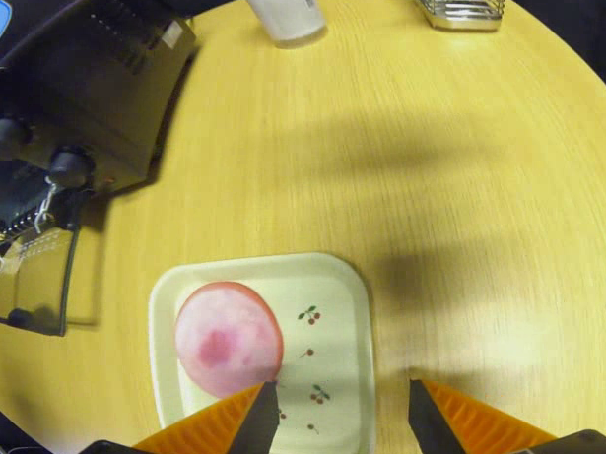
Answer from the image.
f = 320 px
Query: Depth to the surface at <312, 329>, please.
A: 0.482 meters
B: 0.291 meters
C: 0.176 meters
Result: C
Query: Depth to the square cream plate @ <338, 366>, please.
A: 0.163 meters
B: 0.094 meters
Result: A
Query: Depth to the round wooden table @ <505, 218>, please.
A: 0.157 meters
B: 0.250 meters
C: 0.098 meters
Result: A
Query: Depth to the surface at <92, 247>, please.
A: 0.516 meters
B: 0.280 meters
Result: B
